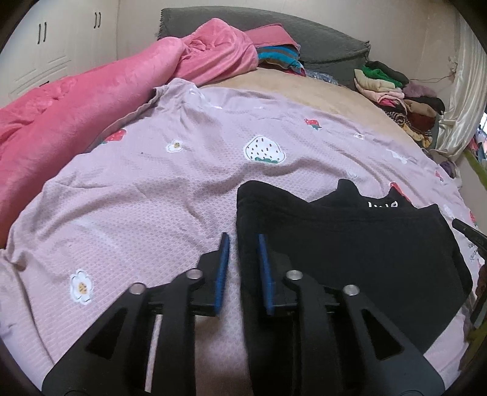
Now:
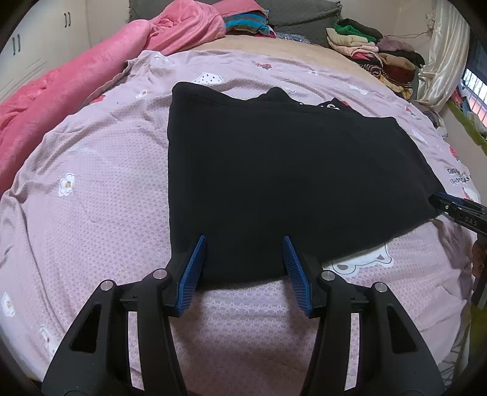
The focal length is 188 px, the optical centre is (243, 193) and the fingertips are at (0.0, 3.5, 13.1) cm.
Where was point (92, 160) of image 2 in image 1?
[114, 261]
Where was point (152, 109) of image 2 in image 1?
[199, 199]
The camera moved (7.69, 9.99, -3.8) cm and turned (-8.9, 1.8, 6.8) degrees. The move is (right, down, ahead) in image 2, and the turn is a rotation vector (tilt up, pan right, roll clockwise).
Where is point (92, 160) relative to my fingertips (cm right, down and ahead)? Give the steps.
Same point in image 1: (114, 261)
Lens distortion: too large to triangulate
Depth by eye ≈ 18.0 cm
Right of the camera ≈ -19.4 cm
Down from the camera ≈ -4.3 cm
From the fingertips = (right, down, depth) - fingertips = (-19.4, -4.3, 18.0) - (0.0, 3.5, 13.1) = (-19.4, -7.8, 4.9) cm
Between the fingers? no
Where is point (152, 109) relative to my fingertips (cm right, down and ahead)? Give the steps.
Same point in image 1: (199, 199)
Lens distortion: too large to triangulate
Depth by eye ≈ 22.1 cm
Right of the camera ≈ -12.7 cm
Down from the camera ≈ -11.7 cm
From the fingertips = (right, down, depth) - fingertips = (-12.7, -11.7, 22.1) - (0.0, 3.5, 13.1) = (-12.7, -15.2, 9.0) cm
Between the fingers? no
